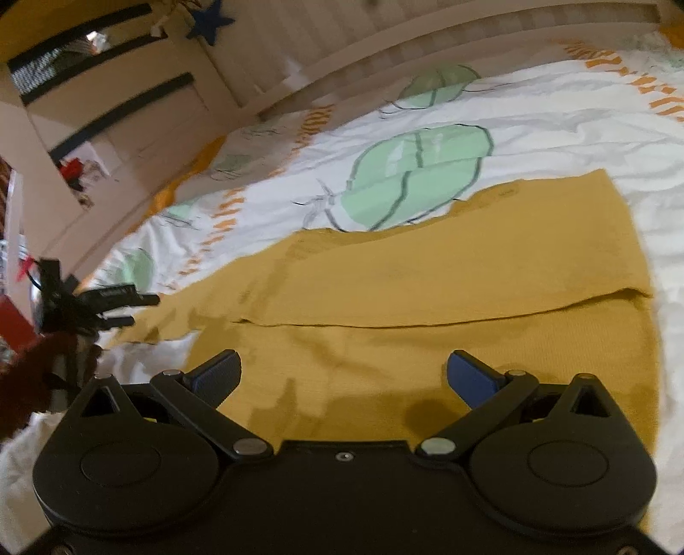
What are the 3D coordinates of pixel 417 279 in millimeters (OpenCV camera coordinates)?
(51, 0, 222)

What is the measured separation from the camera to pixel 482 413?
6.8 cm

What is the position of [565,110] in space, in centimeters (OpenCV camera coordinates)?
(29.6, -22.9, 30.8)

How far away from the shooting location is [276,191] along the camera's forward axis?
56.9 cm

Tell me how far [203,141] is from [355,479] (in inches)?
52.39

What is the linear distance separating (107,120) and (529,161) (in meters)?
1.219

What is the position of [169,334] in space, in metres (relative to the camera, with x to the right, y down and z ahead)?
(-0.232, 0.073, 0.371)

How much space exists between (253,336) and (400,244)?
15.4cm

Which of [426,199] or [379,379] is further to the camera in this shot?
[426,199]

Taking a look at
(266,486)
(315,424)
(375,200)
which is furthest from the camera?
(375,200)

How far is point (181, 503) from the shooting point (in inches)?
1.46

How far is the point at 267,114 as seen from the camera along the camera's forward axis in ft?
3.928

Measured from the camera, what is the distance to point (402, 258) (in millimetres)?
249

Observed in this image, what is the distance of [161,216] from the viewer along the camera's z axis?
0.753 metres

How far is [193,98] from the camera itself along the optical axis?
3.469 ft

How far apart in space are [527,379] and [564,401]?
1.8 centimetres

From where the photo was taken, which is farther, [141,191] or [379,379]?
[141,191]

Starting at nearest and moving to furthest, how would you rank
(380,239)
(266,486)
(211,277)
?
(266,486), (380,239), (211,277)

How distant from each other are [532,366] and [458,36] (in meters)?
1.056

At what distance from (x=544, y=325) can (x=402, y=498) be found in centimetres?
13.8

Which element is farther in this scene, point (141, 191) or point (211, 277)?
point (141, 191)

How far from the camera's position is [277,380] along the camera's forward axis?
22.0 centimetres

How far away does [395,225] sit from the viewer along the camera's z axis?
12.59 inches
